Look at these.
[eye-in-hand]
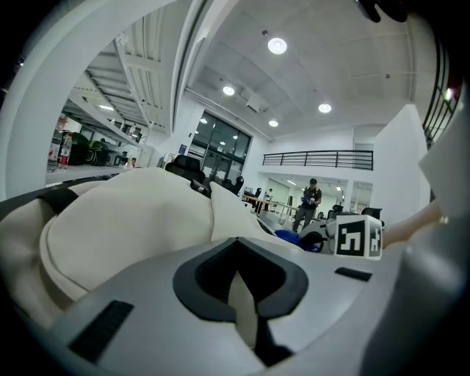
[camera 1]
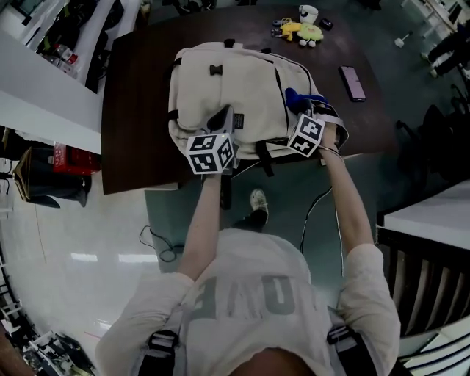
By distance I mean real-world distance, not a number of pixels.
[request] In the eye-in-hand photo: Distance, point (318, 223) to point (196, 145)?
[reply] ~6.03 m
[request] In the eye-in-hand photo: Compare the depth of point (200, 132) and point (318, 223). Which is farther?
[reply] The more distant is point (200, 132).
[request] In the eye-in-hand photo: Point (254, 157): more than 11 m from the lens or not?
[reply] no
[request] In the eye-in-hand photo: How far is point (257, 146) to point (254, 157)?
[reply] About 0.76 m, straight-line.
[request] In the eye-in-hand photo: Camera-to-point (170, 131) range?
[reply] It's 3.98 m away.
